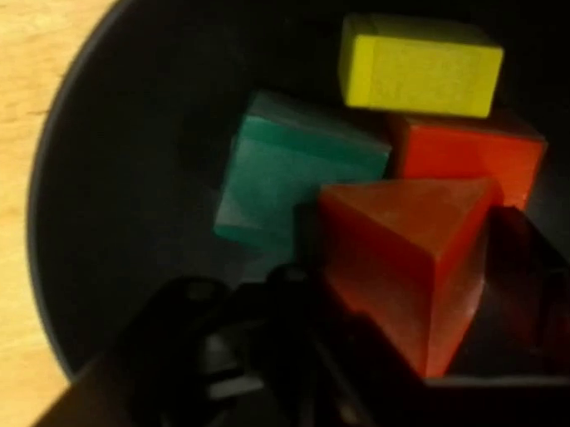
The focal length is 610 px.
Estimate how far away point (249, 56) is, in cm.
17.0
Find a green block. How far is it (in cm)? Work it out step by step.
Position in the image: (305, 148)
Edge pixels: (273, 254), (326, 111)
Size in the image = sqrt((326 - 273)**2 + (254 - 111)**2) = 153 px
Physical size ~ 4.2 cm
Distance = focal length * physical size / size in the image = 610 * 4.2 / 153 = 16.7 cm
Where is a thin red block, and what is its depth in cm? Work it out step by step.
Position in the image: (449, 148)
Edge pixels: (391, 128), (538, 166)
Size in the image = sqrt((538 - 391)**2 + (166 - 128)**2) = 152 px
Physical size ~ 4.0 cm
Distance = focal length * physical size / size in the image = 610 * 4.0 / 152 = 16.1 cm
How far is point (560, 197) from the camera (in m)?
0.18
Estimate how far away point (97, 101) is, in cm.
12.9
